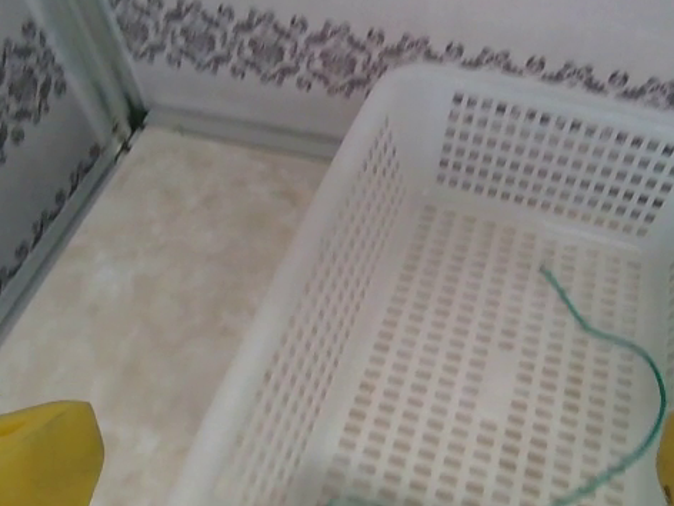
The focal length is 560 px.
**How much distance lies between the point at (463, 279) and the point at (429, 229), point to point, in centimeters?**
around 4.9 centimeters

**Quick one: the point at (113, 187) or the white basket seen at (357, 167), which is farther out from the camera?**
the point at (113, 187)

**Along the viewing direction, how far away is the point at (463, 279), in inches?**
around 15.9 inches

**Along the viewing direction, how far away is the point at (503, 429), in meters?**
around 0.345 meters

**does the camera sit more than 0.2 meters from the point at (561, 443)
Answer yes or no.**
yes

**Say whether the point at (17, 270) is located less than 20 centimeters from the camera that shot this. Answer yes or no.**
no

